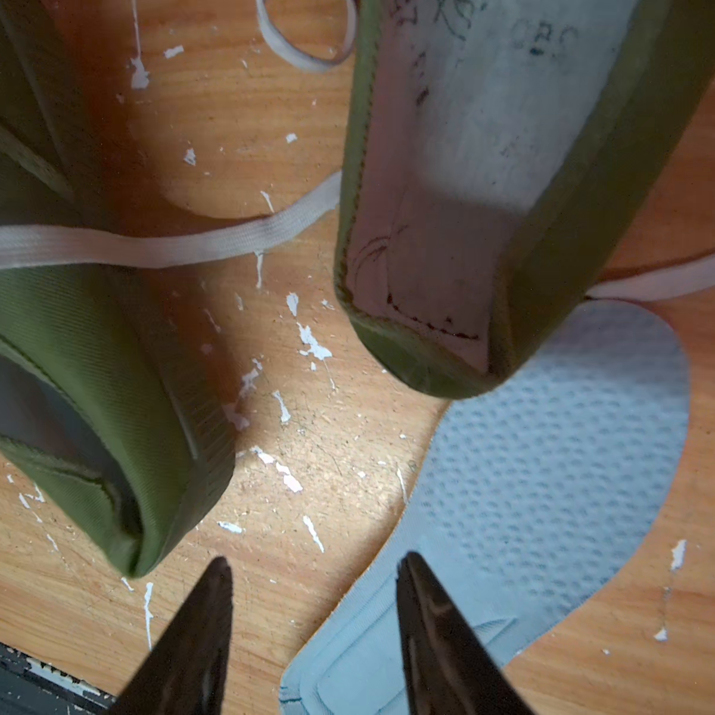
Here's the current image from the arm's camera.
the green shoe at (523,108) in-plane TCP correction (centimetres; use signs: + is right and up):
(6.8, 9.5)
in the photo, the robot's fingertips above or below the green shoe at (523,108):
below
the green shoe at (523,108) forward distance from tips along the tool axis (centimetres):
9.2
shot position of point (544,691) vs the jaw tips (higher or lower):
lower
